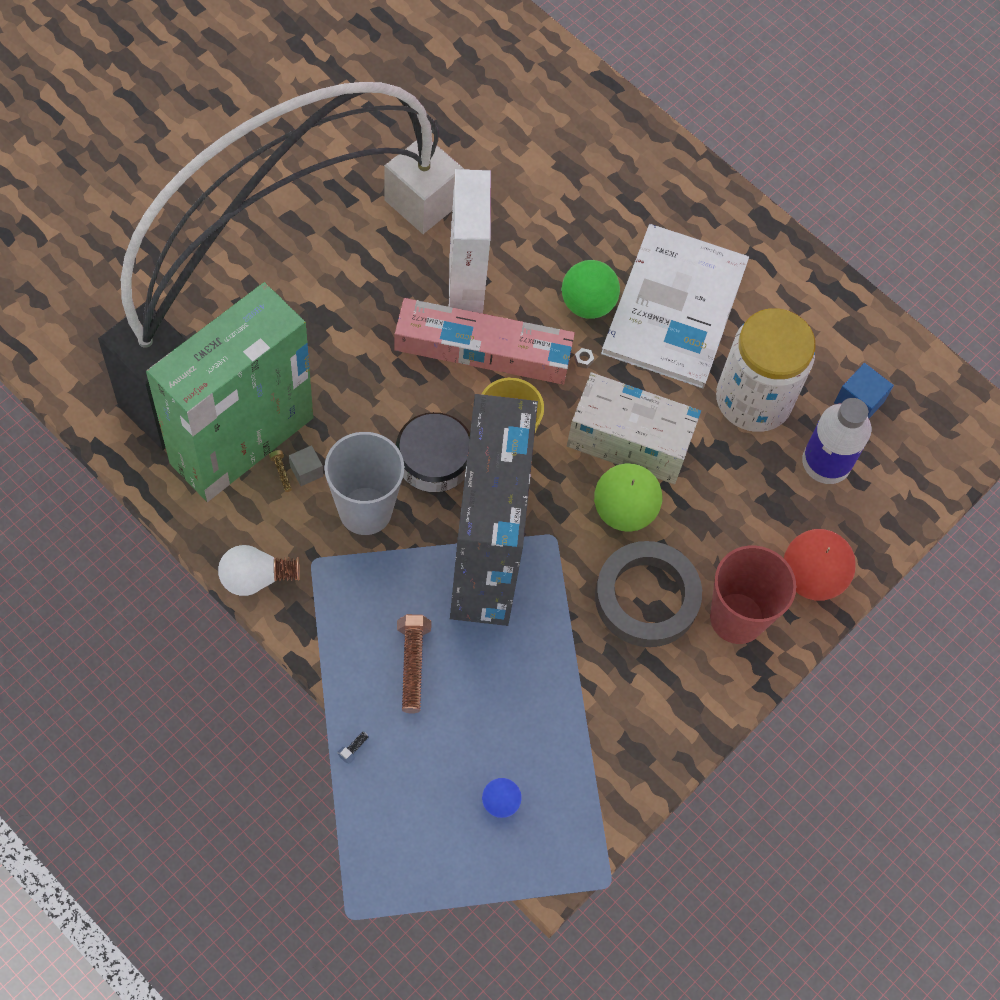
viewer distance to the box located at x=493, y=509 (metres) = 1.68
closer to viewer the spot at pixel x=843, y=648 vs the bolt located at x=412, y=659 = bolt located at x=412, y=659
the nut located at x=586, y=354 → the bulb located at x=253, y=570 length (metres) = 0.47
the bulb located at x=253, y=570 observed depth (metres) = 1.82
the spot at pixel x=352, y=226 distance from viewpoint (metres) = 2.06
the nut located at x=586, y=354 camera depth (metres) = 2.00
